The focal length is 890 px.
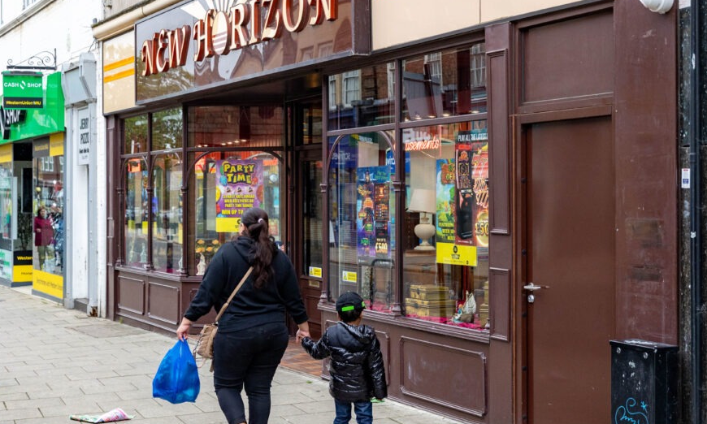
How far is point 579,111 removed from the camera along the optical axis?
6330 mm

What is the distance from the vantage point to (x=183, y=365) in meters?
6.23

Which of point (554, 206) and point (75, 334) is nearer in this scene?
point (554, 206)

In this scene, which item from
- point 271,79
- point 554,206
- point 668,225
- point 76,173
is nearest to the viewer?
point 668,225

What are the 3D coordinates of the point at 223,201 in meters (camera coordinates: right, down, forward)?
(-1.79, -0.14, 12.32)

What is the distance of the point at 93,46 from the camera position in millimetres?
14705

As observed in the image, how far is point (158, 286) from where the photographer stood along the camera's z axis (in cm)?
1289

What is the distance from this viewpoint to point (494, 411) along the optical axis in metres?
7.02

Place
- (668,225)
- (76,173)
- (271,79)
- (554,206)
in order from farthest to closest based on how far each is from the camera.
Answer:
1. (76,173)
2. (271,79)
3. (554,206)
4. (668,225)

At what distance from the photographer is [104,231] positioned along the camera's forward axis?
14.5 m

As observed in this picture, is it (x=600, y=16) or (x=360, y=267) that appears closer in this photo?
(x=600, y=16)

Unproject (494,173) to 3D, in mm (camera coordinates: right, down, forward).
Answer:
(1111, -304, 7039)

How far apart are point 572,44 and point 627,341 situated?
2.20 meters

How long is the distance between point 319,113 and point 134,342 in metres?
3.96

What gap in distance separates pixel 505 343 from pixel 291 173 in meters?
5.52

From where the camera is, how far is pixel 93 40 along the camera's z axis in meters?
14.6

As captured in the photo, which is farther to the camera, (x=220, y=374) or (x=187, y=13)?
(x=187, y=13)

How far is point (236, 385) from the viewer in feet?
20.1

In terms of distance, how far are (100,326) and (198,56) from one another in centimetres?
476

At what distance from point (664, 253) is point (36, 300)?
14.2 meters

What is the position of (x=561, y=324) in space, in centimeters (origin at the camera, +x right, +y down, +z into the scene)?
(153, 82, 654)

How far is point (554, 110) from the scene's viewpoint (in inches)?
257

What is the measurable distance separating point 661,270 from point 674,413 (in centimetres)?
88
